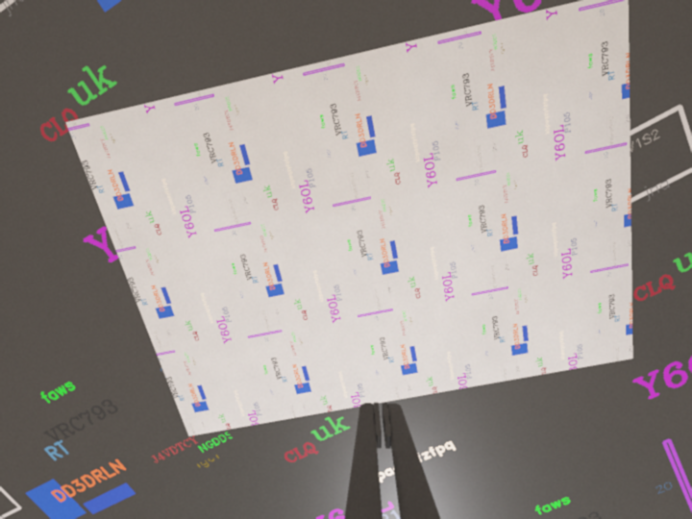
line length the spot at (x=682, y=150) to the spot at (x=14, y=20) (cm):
36
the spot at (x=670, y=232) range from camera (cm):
25
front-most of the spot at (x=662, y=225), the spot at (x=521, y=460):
spot at (x=662, y=225)
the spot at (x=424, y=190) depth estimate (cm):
24
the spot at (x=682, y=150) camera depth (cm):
23
